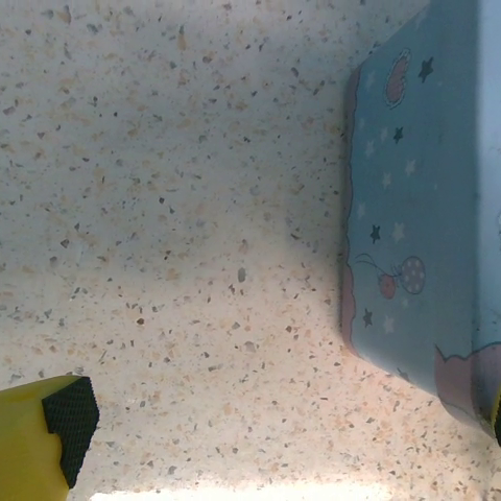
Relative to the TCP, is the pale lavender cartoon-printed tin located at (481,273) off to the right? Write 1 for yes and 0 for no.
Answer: 1
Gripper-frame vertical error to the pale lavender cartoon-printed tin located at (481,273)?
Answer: The gripper should go 0.023 metres up.
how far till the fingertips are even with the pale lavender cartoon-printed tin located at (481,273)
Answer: Looks like 0.019 metres.
